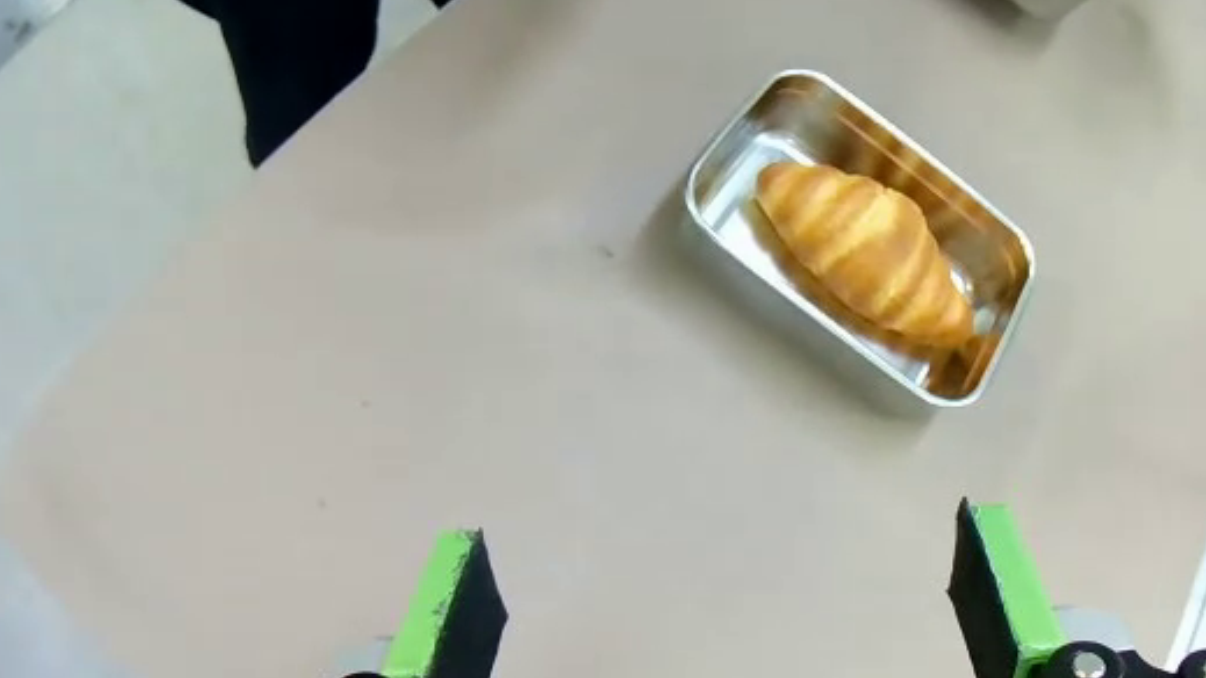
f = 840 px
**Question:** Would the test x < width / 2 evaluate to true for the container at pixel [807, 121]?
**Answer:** no

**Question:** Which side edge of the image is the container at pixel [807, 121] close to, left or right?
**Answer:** right

